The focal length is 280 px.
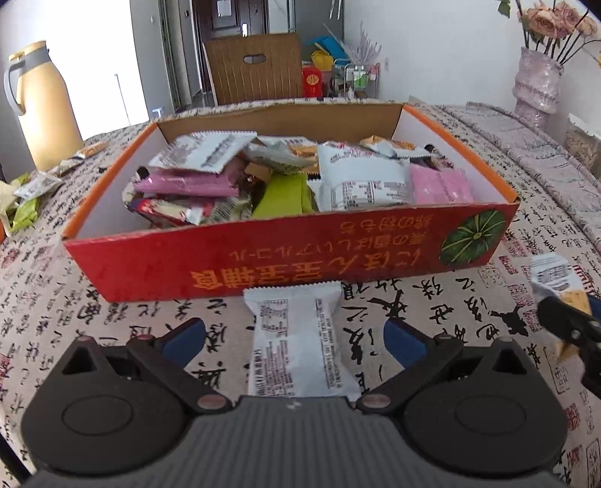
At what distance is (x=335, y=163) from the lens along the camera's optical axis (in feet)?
0.556

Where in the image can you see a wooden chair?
(255, 68)

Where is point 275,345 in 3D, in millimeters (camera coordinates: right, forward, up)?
(-11, 148, -52)

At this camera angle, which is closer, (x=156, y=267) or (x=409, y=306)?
(x=156, y=267)

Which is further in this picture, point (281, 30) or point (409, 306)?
point (281, 30)

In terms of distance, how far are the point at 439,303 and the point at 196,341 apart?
0.163 meters

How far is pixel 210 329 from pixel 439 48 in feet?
4.711

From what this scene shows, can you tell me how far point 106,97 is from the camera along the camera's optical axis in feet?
6.436

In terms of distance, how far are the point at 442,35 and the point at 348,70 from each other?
86.2 centimetres

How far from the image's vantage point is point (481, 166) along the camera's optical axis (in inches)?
7.69

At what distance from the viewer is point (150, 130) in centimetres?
28.0

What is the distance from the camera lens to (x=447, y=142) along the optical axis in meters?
0.240

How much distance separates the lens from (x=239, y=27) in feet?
10.849

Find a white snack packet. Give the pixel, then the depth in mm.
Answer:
(301,360), 140 mm

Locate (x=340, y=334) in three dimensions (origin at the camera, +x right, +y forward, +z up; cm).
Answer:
(2.9, 17.1, -5.2)

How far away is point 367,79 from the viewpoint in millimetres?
1600

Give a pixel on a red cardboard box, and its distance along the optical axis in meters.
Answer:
(263, 263), 0.168 meters

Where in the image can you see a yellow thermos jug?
[45,109]

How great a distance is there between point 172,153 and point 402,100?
164.9 cm

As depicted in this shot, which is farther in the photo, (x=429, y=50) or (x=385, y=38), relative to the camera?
(x=385, y=38)

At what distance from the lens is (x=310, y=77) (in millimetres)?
1619
